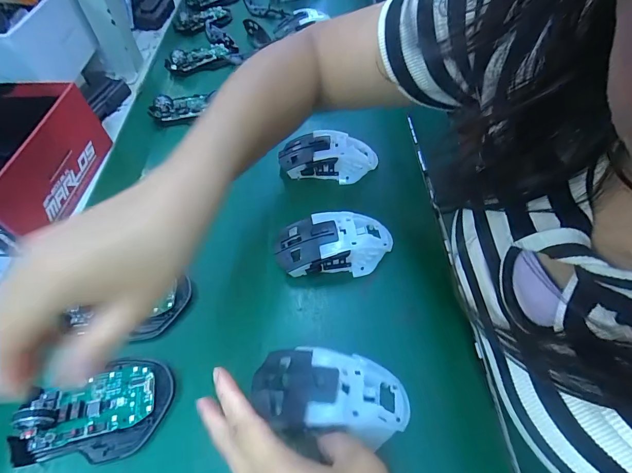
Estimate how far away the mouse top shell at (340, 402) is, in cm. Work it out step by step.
Edges: (250, 401), (409, 401)
Real size ≈ 11.7 cm
Size in the image = 409 − 250 = 159 px
Focal length ≈ 350 px
Distance from the camera = focal length × real size / size in the image = 350 × 11.7 / 159 = 25.8 cm
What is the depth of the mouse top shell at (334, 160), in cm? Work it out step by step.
Edges: (278, 152), (378, 163)
Real size ≈ 12.2 cm
Size in the image = √((378 − 278)² + (163 − 152)²) = 101 px
Distance from the camera = focal length × real size / size in the image = 350 × 12.2 / 101 = 42.3 cm
